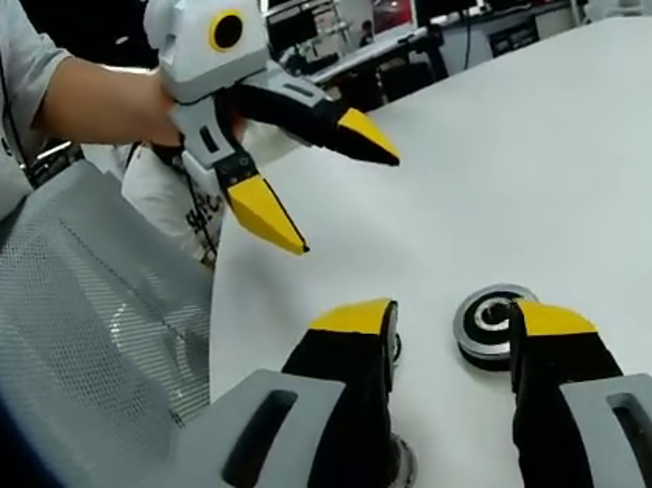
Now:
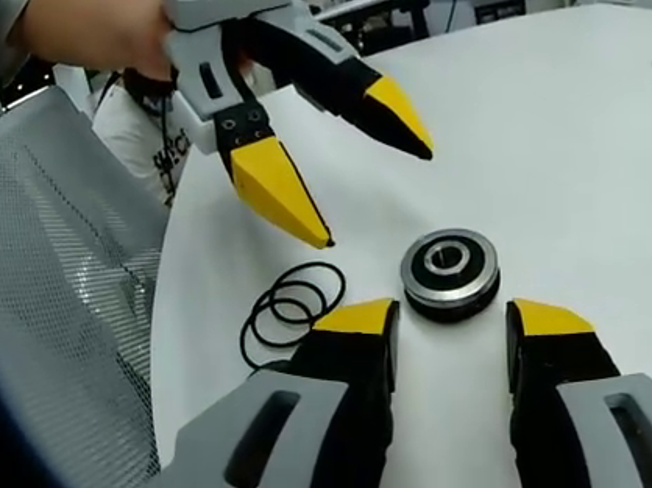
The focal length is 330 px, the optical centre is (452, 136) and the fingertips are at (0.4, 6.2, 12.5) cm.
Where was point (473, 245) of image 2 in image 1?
[514, 297]
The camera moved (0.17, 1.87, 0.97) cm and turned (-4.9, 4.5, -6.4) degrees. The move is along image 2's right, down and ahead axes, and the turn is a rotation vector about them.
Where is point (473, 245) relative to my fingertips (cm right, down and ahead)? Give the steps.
Same point in image 1: (514, 297)
Lens distortion: too large to triangulate
Depth: about 13.7 cm
Right of the camera: about 0.9 cm
Down from the camera: about 4.7 cm
Offset = (right, down, depth) - fingertips = (0.9, 4.7, 13.7) - (0.4, 6.2, 12.5) = (0.5, -1.5, 1.2) cm
Between the fingers? maybe
